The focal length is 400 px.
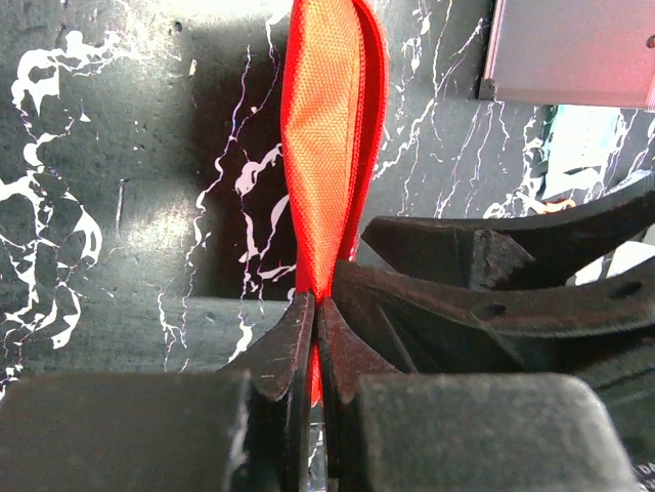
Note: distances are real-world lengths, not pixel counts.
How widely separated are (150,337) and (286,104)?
0.576 feet

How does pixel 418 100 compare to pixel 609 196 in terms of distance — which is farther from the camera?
pixel 418 100

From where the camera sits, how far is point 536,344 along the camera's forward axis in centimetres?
10.7

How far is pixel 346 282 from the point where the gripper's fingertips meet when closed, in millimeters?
14

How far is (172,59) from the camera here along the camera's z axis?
0.635ft

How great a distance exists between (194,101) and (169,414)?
202mm

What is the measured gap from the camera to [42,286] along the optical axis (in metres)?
0.203

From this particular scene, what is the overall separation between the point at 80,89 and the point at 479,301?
0.626 feet

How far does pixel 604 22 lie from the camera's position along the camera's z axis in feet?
0.683

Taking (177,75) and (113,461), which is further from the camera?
(177,75)

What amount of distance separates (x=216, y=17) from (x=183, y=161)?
7.3 centimetres

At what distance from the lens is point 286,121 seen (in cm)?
12.5

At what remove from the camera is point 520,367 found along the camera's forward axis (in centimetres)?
11.2

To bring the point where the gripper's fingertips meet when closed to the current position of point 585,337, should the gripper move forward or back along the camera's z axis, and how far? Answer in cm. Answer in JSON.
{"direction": "back", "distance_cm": 4.9}

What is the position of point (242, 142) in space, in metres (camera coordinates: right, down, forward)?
(-0.043, -0.059, 0.223)

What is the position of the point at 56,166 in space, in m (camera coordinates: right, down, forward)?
(-0.125, -0.039, 0.188)

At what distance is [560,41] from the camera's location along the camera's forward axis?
0.753ft

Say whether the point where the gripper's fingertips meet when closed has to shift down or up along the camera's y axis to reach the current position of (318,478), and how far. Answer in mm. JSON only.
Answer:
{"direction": "down", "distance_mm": 188}

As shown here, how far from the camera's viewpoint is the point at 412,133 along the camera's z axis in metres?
0.273

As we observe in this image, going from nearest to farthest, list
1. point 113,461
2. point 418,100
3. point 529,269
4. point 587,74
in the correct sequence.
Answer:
point 113,461
point 529,269
point 587,74
point 418,100

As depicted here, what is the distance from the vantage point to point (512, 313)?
11.2 cm

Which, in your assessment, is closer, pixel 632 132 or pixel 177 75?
pixel 177 75

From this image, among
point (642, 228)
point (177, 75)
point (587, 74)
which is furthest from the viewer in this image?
point (587, 74)

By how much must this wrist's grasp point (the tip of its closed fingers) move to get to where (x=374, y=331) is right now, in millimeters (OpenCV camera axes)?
(22, 12, 0)

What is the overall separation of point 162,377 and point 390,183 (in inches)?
10.21

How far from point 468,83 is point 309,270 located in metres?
0.214

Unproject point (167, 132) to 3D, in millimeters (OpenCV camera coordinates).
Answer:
(-78, -59, 204)
